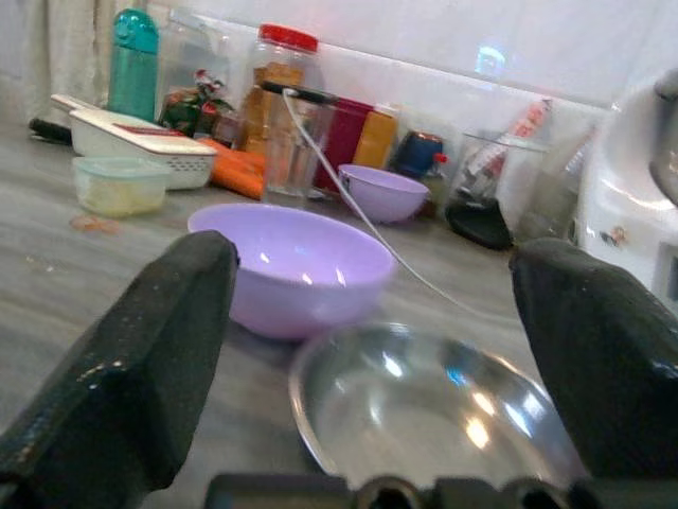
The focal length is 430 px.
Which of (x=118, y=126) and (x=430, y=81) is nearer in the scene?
(x=118, y=126)

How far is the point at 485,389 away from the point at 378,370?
0.204ft

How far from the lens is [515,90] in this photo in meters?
0.716

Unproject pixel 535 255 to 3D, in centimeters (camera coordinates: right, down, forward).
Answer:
(4.2, 0.2, 9.2)

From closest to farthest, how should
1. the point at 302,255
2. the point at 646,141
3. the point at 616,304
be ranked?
the point at 616,304, the point at 302,255, the point at 646,141

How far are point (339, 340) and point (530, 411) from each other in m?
0.109

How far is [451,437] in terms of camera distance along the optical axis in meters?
0.222

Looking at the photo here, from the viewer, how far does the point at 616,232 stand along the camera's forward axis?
1.552ft

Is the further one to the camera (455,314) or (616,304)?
(455,314)

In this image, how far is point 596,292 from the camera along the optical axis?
0.071m

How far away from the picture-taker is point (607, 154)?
0.520 m

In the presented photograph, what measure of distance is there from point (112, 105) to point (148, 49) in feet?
0.363

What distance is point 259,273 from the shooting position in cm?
22.6

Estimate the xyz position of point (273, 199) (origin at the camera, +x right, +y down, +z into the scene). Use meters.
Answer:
(-0.084, -0.062, 0.553)

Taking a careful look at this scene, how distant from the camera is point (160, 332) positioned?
0.060 m

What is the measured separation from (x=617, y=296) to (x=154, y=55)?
769 millimetres

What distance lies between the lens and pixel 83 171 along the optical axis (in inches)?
15.41
